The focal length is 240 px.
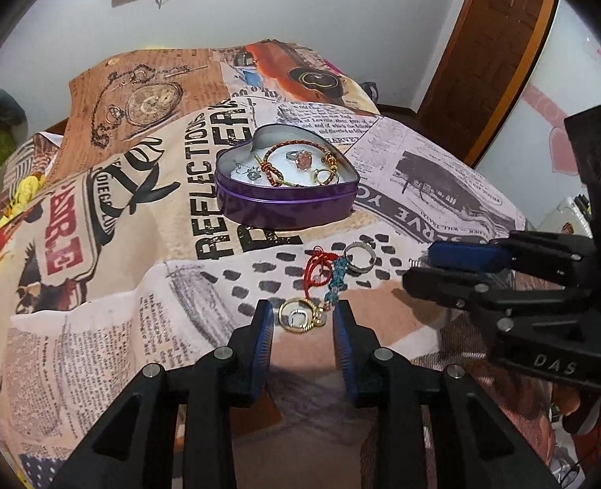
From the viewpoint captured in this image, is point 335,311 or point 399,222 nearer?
point 335,311

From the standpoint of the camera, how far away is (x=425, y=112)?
1691mm

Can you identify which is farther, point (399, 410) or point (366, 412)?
point (366, 412)

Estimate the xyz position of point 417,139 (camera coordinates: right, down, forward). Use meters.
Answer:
(0.163, -0.147, 0.290)

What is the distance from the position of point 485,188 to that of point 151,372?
360 mm

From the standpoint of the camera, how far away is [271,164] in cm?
17.5

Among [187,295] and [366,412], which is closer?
[366,412]

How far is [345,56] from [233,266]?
68.32 inches

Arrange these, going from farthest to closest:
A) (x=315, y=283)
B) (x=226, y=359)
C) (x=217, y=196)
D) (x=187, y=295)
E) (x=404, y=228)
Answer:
(x=404, y=228) → (x=217, y=196) → (x=315, y=283) → (x=187, y=295) → (x=226, y=359)

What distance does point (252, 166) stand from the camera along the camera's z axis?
0.555ft

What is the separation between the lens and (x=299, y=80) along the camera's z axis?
0.538 meters

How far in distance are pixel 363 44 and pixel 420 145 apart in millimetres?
1545

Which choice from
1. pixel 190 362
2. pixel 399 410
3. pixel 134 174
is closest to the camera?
pixel 399 410

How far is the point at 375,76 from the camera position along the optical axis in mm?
1470

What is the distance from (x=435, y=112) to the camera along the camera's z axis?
5.262ft

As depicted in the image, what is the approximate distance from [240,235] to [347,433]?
0.127 m

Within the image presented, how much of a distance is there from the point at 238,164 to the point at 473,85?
2004mm

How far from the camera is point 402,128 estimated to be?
0.306 m

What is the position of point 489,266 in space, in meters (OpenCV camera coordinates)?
(0.118, 0.013, 0.118)

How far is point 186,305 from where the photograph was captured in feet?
0.363

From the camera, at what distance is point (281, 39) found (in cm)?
104.1

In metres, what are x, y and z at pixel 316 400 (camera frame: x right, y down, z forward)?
(0.007, 0.067, 0.089)
